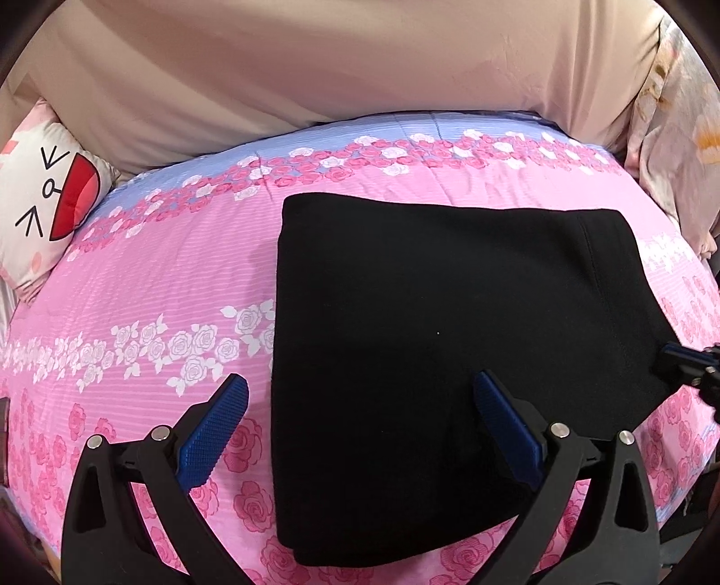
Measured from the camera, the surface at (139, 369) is 6.7 inches away.
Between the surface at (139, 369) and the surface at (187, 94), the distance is 16.7 inches.
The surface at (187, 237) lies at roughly 10.7 inches from the camera.
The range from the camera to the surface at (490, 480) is 3.3 inches.
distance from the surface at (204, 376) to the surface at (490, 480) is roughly 7.2 inches
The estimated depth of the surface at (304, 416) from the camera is 4.3 inches.
